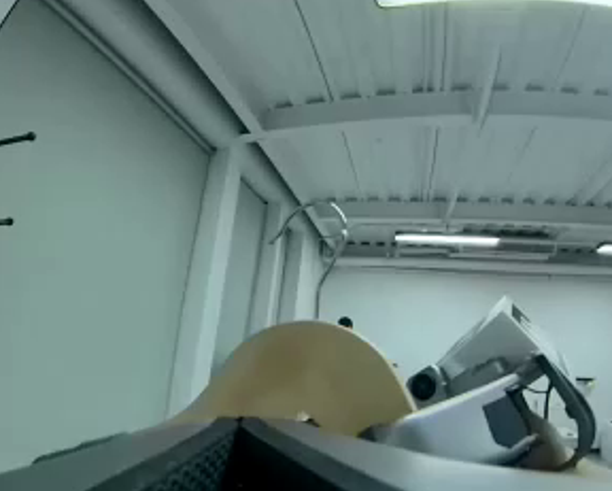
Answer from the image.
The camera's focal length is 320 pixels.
Operator: Is pixel (260, 168) at less than 1 metre from the camera? Answer yes or no.
Robot: no
Operator: Can you tell if pixel (245, 222) is closer to the camera than pixel (181, 256)? Answer yes or no.
Robot: no
Operator: Which is the closer of the two, pixel (421, 271) or pixel (43, 315)?
Robot: Pixel (43, 315).
Operator: Looking at this photo, what's the depth of pixel (494, 228) in m?
Robot: Somewhere near 3.81 metres.
